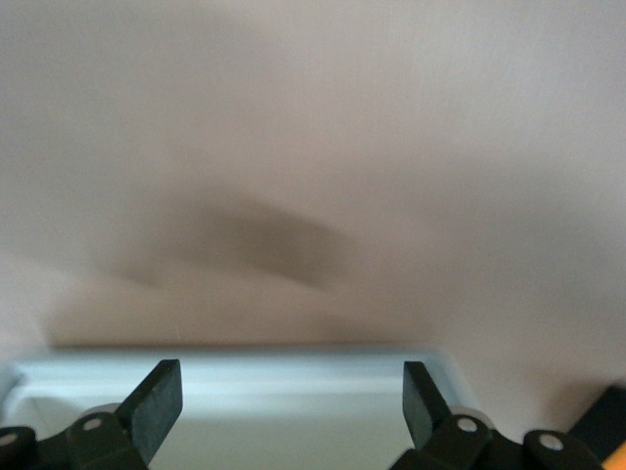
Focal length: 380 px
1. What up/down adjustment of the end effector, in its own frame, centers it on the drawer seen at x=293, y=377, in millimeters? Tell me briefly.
Shift 29mm down.
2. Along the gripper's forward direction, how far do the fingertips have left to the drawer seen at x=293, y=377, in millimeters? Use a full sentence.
Only counting the approach direction, the drawer seen at x=293, y=377 is forward of the fingertip plane by 67mm.
